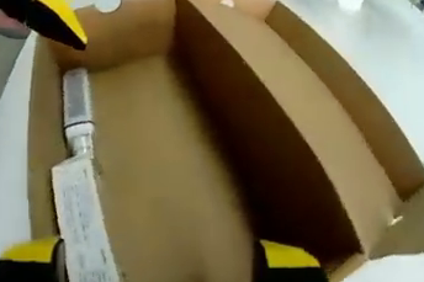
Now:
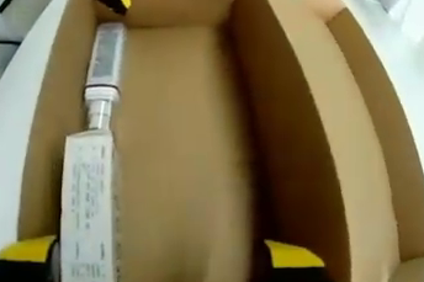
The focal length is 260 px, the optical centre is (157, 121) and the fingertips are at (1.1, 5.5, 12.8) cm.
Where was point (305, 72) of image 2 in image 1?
[256, 72]
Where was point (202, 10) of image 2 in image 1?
[150, 40]
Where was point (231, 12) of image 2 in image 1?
[175, 36]
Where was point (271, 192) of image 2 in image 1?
[252, 180]
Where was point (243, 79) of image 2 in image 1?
[201, 92]
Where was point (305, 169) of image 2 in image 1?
[281, 155]
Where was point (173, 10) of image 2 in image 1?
[125, 46]
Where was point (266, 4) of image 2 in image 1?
[205, 20]
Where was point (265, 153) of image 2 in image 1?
[240, 151]
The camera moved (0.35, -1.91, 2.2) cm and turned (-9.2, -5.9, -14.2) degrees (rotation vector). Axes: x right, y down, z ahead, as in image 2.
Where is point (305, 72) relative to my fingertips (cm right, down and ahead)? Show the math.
Match in image 1: (256, 72)
Lens distortion: too large to triangulate
Estimated depth ≈ 14.0 cm
Right of the camera ≈ 9.1 cm
Down from the camera ≈ -3.1 cm
From the fingertips = (right, down, depth) - fingertips = (9.1, -3.1, 14.0) - (1.1, 5.5, 12.8) = (8.0, -8.6, 1.2) cm
Between the fingers? no
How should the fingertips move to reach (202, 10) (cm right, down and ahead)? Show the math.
Match in image 1: (150, 40)
Lens distortion: too large to triangulate
Estimated depth ≈ 25.5 cm
Right of the camera ≈ 4.8 cm
Down from the camera ≈ -11.8 cm
From the fingertips = (right, down, depth) - fingertips = (4.8, -11.8, 25.5) - (1.1, 5.5, 12.8) = (3.7, -17.3, 12.7) cm
Between the fingers? no
